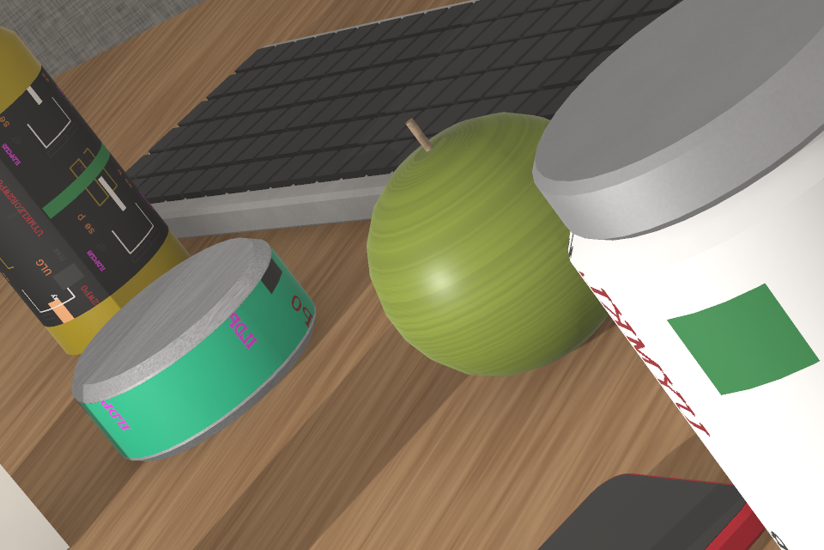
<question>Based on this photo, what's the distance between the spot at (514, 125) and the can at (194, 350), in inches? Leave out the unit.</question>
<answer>7.2</answer>
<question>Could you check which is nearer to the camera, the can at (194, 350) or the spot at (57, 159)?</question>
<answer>can at (194, 350)</answer>
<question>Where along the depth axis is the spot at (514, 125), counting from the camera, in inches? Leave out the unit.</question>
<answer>31.5</answer>
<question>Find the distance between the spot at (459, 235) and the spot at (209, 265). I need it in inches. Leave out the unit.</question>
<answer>8.7</answer>
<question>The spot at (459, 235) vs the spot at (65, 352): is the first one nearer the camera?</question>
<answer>Yes.</answer>
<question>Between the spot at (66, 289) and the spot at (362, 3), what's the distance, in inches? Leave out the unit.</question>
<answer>10.5</answer>
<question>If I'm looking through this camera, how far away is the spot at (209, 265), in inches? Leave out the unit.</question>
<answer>38.8</answer>
